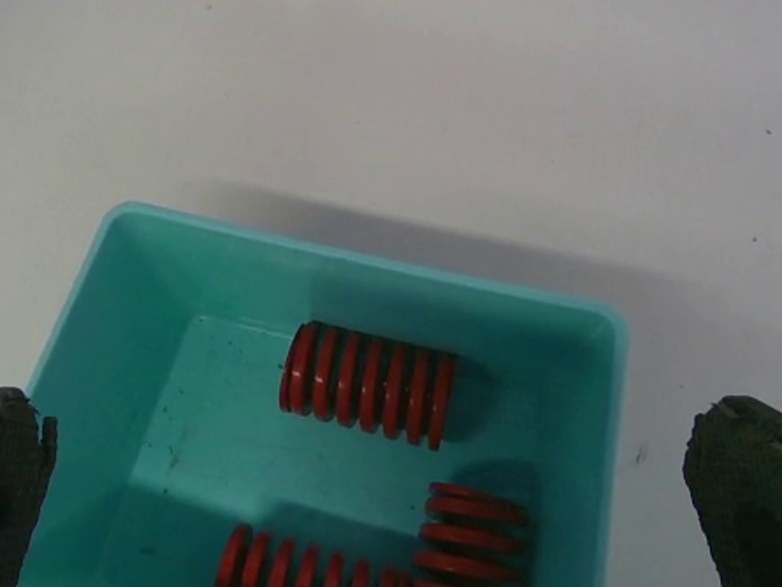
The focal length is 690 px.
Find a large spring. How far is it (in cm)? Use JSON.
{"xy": [470, 556], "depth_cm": 18.9}
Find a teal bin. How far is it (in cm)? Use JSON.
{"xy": [157, 375], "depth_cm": 23.5}
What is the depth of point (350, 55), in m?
0.31
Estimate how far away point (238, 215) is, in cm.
27.7
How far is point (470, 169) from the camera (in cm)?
28.2
